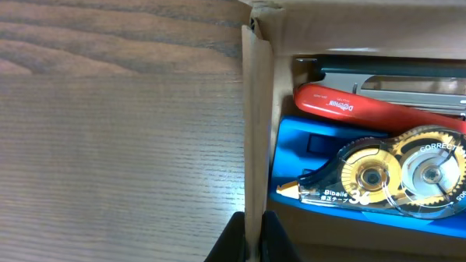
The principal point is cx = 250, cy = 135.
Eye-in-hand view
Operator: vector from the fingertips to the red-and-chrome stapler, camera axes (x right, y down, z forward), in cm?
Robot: (7.3, -4.6, 3.4)
